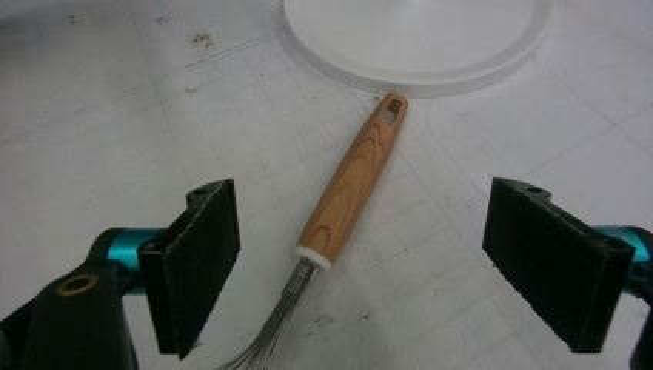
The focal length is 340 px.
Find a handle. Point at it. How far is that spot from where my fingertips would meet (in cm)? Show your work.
Where the fingertips would meet: pixel (352, 204), depth ≈ 11.2 cm
Handle: pixel (345, 196), depth ≈ 17.1 cm
Forward = object depth - fingertip depth = 17.1 - 11.2 = 5.9 cm
Right of the fingertips ≈ 0.1 cm
Down from the fingertips ≈ 0.0 cm
Distance = √(forward² + right² + down²) = √(5.9² + 0.1² + 0.0²) = 5.9 cm
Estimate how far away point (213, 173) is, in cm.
20.7
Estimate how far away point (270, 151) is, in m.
0.211
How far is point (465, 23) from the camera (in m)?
0.240
